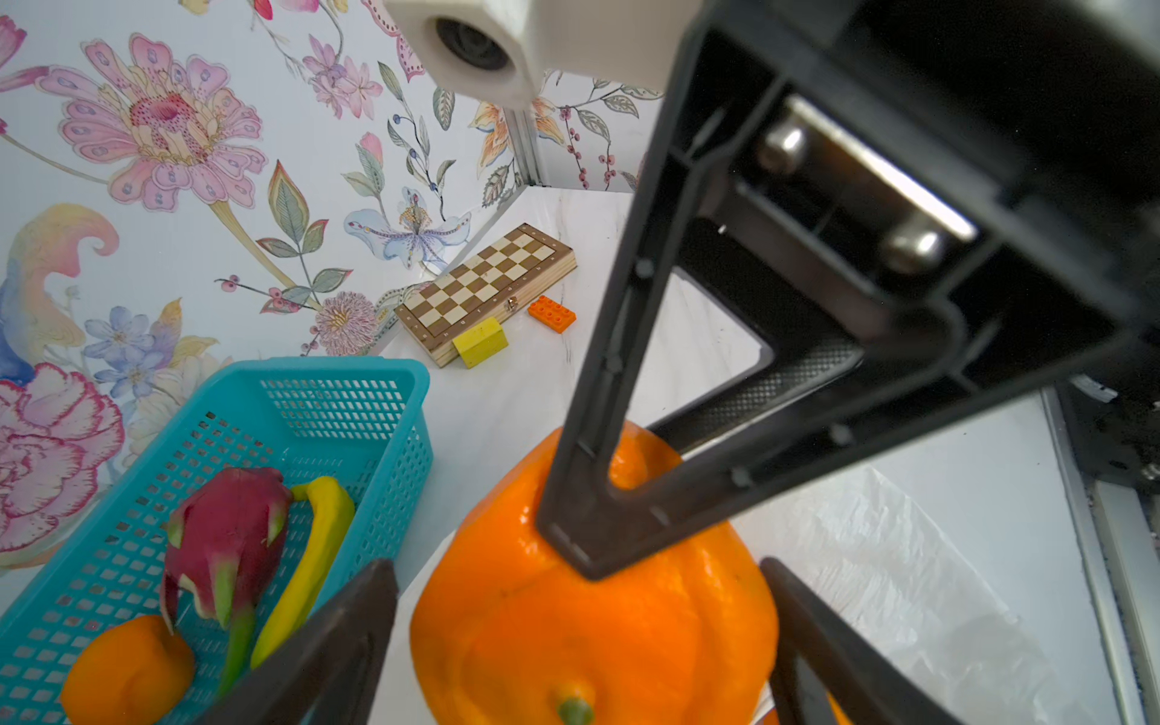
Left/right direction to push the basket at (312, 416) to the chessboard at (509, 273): right.
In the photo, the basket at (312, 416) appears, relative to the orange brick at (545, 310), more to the left.
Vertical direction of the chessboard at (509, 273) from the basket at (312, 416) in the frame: up
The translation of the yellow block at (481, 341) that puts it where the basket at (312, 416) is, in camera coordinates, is 7 inches to the left, 3 inches down and 2 inches back.
